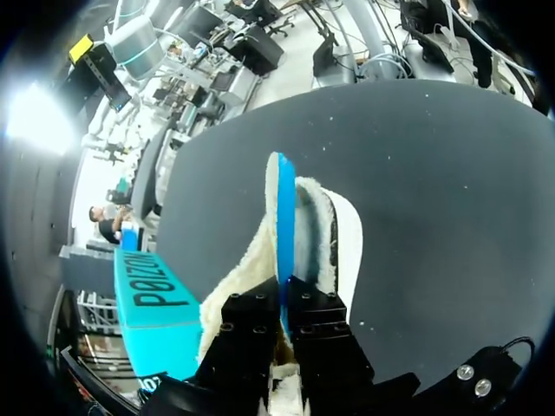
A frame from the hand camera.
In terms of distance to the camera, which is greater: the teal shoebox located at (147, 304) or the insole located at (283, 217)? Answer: The teal shoebox.
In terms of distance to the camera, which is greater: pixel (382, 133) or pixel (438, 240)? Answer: Pixel (382, 133).
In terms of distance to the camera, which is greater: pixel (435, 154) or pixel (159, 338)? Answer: Pixel (159, 338).
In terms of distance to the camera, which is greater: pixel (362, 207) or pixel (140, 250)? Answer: Pixel (140, 250).
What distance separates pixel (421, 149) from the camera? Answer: 13.1 centimetres.
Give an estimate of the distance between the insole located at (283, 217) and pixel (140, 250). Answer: 132.7 centimetres.
